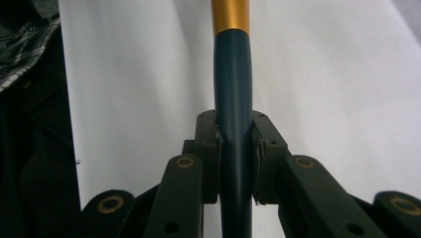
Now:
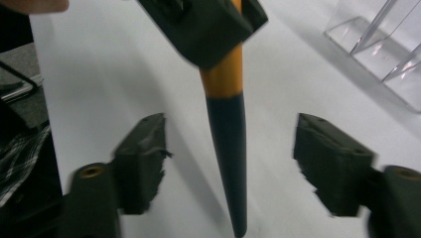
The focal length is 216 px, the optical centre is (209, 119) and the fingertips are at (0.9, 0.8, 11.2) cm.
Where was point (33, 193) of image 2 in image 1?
[39, 83]
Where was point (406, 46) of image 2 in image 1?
out of view
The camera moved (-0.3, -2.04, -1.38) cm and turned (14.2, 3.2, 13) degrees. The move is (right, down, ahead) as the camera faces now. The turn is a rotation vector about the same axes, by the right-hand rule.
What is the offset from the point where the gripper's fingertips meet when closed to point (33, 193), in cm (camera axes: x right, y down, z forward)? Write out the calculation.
In image 1: (39, 83)
Lens distortion: small
With the camera's turn undone = (39, 83) rotated by (-14.2, -3.2, -13) degrees = (19, 179)
Parallax in x = 19 - 33 = -14 px
Pixels from centre = 19 - 209 = -190 px
Depth = (focal length * move right - pixels from centre * move ahead) / parallax = (216 * (-0.3) - (-190) * (-1.38)) / (-14) = (-64.8 - 262.2) / (-14) = -327 / (-14) = 23.4 cm
Right of the camera ~ -19.3 cm
Down from the camera ~ 8.1 cm
From the fingertips = (right, down, depth) - fingertips = (-19.3, 8.1, 23.4) - (0.9, 0.8, 11.2) = (-20.2, 7.3, 12.2) cm
Between the fingers? no
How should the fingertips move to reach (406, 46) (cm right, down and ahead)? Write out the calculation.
In image 1: out of view, so can't triangulate
Estimated depth ~ 21.8 cm
Right of the camera ~ 20.0 cm
Down from the camera ~ -7.5 cm
From the fingertips = (right, down, depth) - fingertips = (20.0, -7.5, 21.8) - (0.9, 0.8, 11.2) = (19.1, -8.3, 10.6) cm
Between the fingers? no
